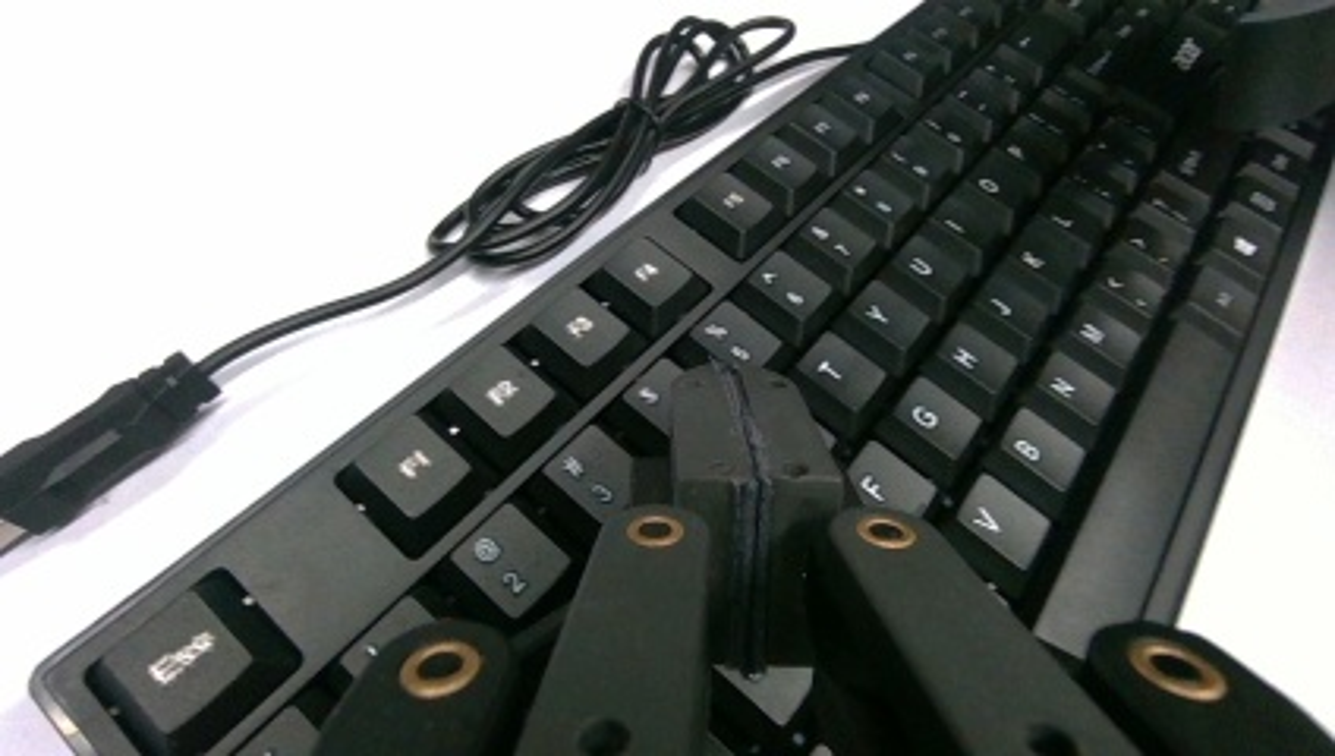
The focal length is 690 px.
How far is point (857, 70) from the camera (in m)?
0.190
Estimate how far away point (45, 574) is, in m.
0.111
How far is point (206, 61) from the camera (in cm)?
18.2
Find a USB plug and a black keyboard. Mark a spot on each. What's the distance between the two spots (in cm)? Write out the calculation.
USB plug: pixel (58, 470), depth ≈ 11.0 cm
Black keyboard: pixel (983, 244), depth ≈ 15.7 cm
Offset across the image ≈ 17.8 cm
Depth offset = 15.7 − 11.0 = 4.7 cm
Total distance = √(offset across the image² + depth offset²) = √(17.8² + 4.7²) = 18.4 cm
